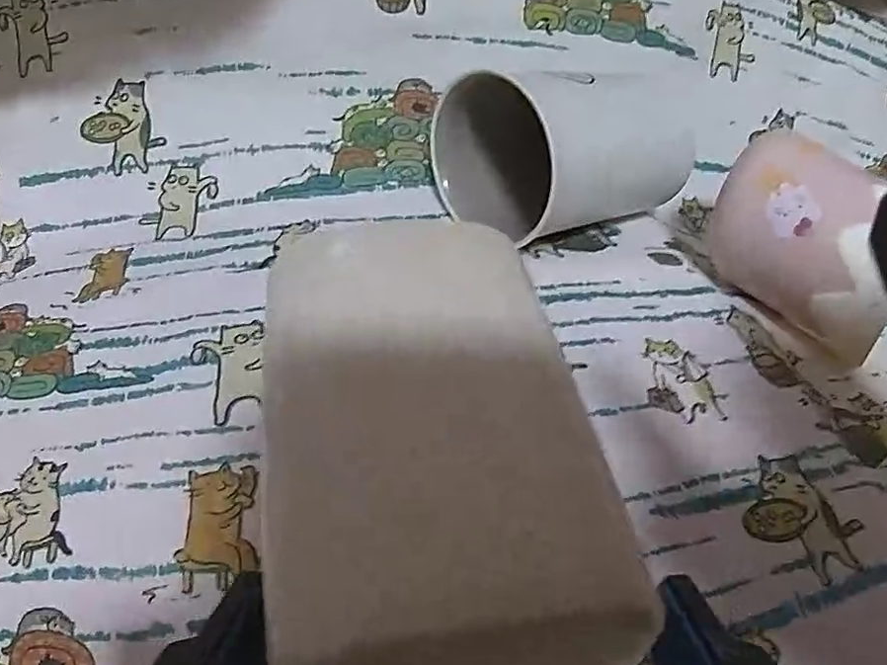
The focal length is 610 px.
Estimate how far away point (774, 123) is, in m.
0.326
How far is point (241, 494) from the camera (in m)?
0.166
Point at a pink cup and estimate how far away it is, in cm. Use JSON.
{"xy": [807, 245], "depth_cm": 21.2}
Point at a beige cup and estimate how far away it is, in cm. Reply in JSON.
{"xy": [432, 443], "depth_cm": 10.0}
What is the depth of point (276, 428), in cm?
10.4
